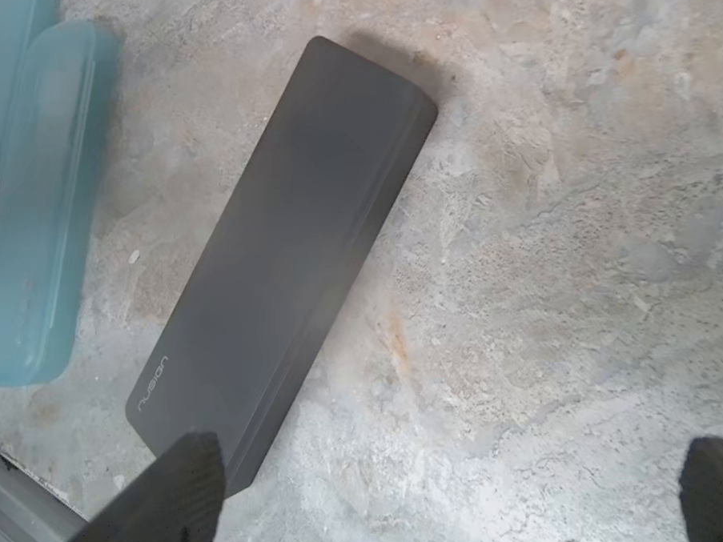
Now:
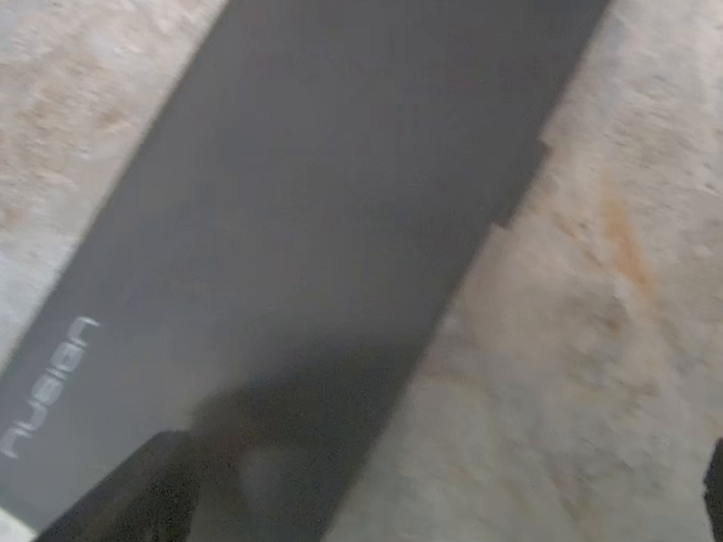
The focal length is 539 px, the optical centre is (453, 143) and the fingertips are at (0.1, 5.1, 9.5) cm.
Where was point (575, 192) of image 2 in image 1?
[376, 306]
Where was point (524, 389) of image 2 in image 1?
[347, 411]
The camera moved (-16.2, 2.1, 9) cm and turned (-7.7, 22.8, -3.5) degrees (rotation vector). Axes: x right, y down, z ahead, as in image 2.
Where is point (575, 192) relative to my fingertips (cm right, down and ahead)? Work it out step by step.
Match in image 1: (376, 306)
Lens distortion: small
Without the rotation = (376, 306) rotated by (7.7, -22.8, 3.5) degrees = (127, 235)
Parallax in x = 127 − 575 = -448 px
Pixels from centre = 127 − 453 = -326 px
Depth = (focal length × move right − pixels from centre × move ahead) / parallax = (539 × (-16.2) − (-326) × 9) / (-448) = (-8731.8 − (-2934)) / (-448) = -5797.8 / (-448) = 12.9 cm
Right of the camera = (x − centre x) × depth / focal length = (575 − 453) × 12.9 / 539 = 2.9 cm
Down from the camera = (y − centre y) × depth / focal length = (192 − 143) × 12.9 / 539 = 1.2 cm
From the fingertips = (right, down, depth) − fingertips = (2.9, 1.2, 12.9) − (0.1, 5.1, 9.5) = (2.8, -3.9, 3.4) cm
Would the fingertips close on that exact spot? no
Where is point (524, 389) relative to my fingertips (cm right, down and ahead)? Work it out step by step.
Match in image 1: (347, 411)
Lens distortion: small
Without the rotation = (347, 411) rotated by (7.7, -22.8, 3.5) degrees = (88, 350)
Parallax in x = 88 − 524 = -436 px
Pixels from centre = 88 − 453 = -365 px
Depth = (focal length × move right − pixels from centre × move ahead) / parallax = (539 × (-16.2) − (-365) × 9) / (-436) = (-8731.8 − (-3285)) / (-436) = -5446.8 / (-436) = 12.5 cm
Right of the camera ≈ 1.7 cm
Down from the camera ≈ 5.3 cm
From the fingertips = (right, down, depth) − fingertips = (1.7, 5.3, 12.5) − (0.1, 5.1, 9.5) = (1.6, 0.2, 3.0) cm
Would the fingertips close on that exact spot? no
